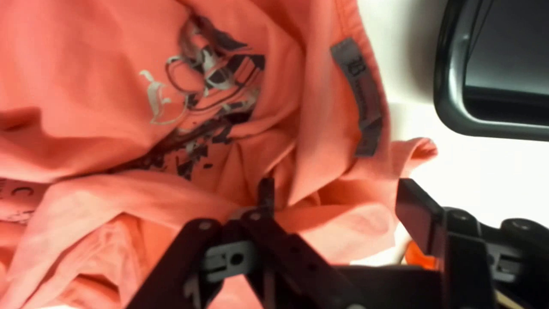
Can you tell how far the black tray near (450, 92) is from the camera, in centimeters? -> About 17.0 cm from the camera.
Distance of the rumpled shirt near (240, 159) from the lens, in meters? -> Depth: 0.178 m.
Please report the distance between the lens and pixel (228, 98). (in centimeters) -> Depth: 17.3 cm.
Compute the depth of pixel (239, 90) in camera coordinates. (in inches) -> Roughly 6.8 in from the viewpoint.
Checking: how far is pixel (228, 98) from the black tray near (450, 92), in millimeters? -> Estimated: 121 mm.
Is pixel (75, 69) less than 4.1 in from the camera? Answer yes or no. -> No
